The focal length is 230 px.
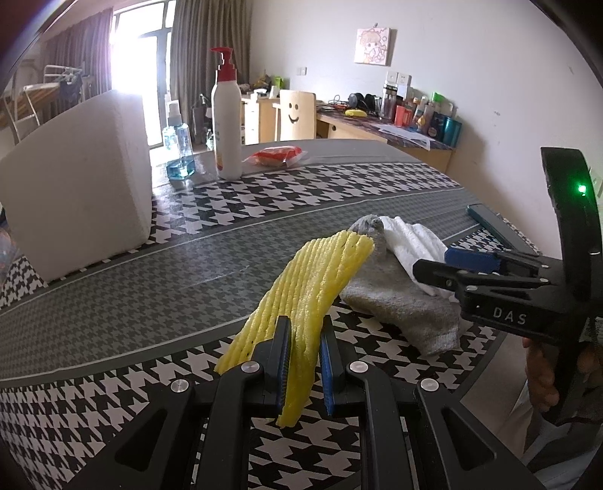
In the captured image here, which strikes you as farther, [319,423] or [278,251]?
[278,251]

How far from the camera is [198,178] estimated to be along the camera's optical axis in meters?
0.309

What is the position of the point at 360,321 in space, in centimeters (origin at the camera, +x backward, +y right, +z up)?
(-16.1, 4.1, -4.3)

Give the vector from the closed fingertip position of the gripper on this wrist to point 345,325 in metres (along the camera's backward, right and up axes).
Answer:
(-0.027, 0.030, -0.010)

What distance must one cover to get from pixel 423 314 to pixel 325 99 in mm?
1969

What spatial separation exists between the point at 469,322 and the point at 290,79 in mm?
2551

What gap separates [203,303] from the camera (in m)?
0.160

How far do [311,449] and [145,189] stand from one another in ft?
0.960

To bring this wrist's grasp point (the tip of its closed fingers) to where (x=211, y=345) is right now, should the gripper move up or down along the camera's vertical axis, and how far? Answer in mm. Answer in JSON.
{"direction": "down", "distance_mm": 20}

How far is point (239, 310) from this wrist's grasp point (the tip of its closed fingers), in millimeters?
54

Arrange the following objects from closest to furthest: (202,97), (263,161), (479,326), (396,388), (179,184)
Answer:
(396,388)
(479,326)
(179,184)
(263,161)
(202,97)

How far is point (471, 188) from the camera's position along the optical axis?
894mm

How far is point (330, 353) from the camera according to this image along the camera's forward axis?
0.086 metres

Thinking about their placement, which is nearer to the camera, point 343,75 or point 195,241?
point 195,241

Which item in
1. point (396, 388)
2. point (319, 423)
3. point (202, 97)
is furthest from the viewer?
point (202, 97)

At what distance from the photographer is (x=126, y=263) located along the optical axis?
17.9cm

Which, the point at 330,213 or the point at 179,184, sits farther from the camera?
the point at 179,184

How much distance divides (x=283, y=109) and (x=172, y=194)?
1093 millimetres

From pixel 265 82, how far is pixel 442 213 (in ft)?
9.139

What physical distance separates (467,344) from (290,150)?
35.1 centimetres

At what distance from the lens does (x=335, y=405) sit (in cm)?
6.5

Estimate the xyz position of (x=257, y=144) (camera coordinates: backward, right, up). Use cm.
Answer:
(-44.0, -9.6, 24.9)

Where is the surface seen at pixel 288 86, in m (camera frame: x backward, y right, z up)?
(-1.908, -0.158, 1.831)

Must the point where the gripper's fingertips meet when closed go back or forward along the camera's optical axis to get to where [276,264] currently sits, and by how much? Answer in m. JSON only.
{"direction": "forward", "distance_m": 0.065}

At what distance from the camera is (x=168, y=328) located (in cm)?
14.0

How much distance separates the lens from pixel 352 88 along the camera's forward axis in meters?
1.274

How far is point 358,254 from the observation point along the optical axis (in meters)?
0.132
